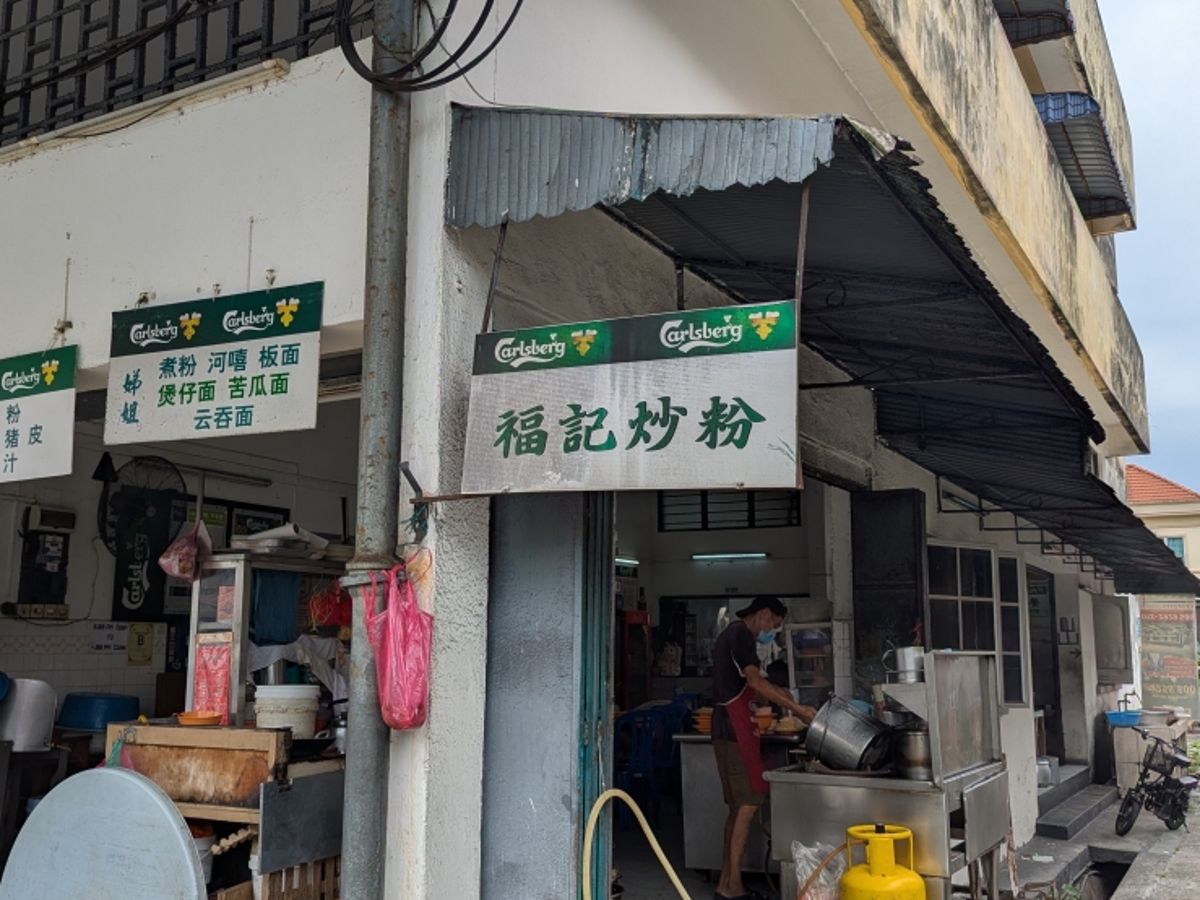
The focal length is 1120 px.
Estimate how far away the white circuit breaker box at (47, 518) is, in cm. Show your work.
Endpoints: (24, 517), (76, 520)
True size ≈ 34.1 cm
Size in the image = √((76 - 24)² + (520 - 517)²) = 52 px
Depth = focal length · true size / size in the image = 1120 · 34.1 / 52 = 734.5 cm
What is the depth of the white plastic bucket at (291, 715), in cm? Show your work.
Endpoints: (253, 709), (318, 709)
True size ≈ 26.5 cm
Size in the image = 318 - 253 = 65 px
Depth = focal length · true size / size in the image = 1120 · 26.5 / 65 = 456.6 cm
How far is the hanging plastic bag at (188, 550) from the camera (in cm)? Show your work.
Endpoints: (204, 522), (162, 570)
True size ≈ 29.0 cm
Size in the image = √((204 - 162)² + (570 - 522)²) = 64 px
Depth = focal length · true size / size in the image = 1120 · 29.0 / 64 = 507.5 cm
